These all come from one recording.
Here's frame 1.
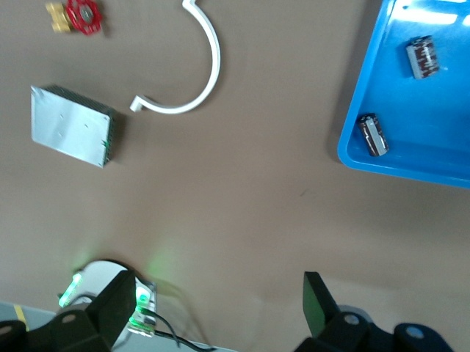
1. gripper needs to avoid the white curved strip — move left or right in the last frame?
Right
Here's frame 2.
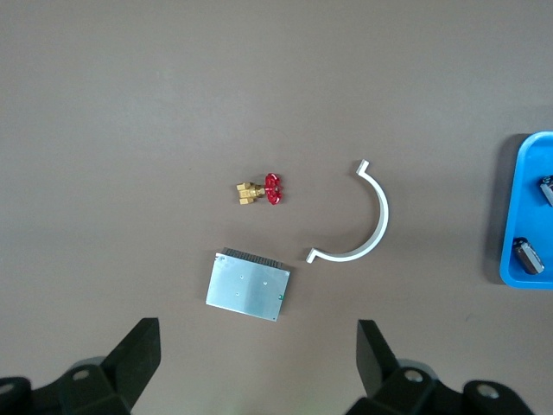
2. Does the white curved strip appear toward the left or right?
Right
